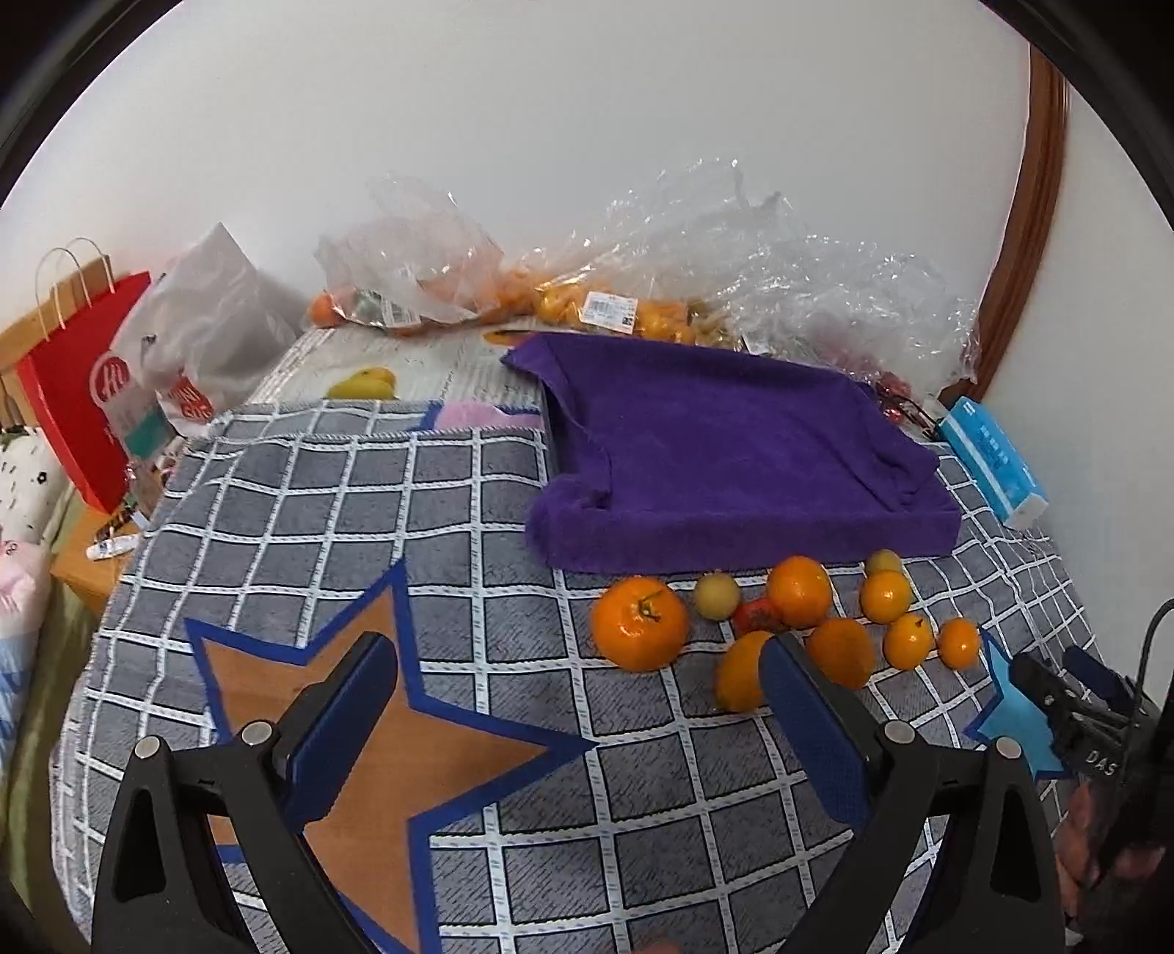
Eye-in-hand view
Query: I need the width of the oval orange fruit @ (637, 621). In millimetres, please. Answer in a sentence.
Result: The physical width of the oval orange fruit @ (637, 621) comes out to 42 mm.
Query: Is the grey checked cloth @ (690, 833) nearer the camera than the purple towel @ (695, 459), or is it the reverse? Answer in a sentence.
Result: Between the grey checked cloth @ (690, 833) and the purple towel @ (695, 459), the lens is nearest to the grey checked cloth.
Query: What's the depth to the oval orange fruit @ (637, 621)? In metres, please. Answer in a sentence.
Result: The depth of the oval orange fruit @ (637, 621) is 0.183 m.
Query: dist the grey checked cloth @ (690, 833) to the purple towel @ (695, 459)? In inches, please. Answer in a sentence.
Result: The vector from the grey checked cloth @ (690, 833) to the purple towel @ (695, 459) has a length of 9.3 in.
